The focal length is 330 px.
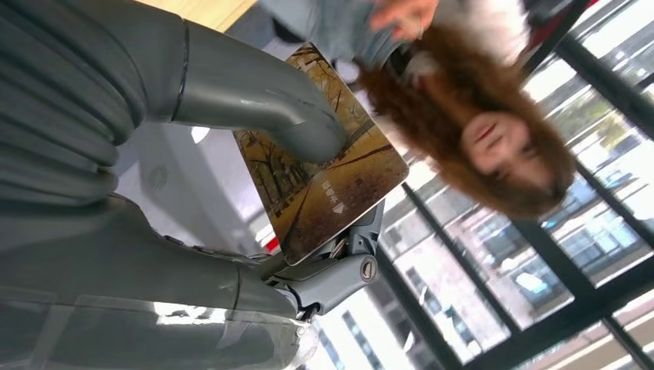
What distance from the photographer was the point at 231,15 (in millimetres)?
585

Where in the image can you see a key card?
(324, 177)
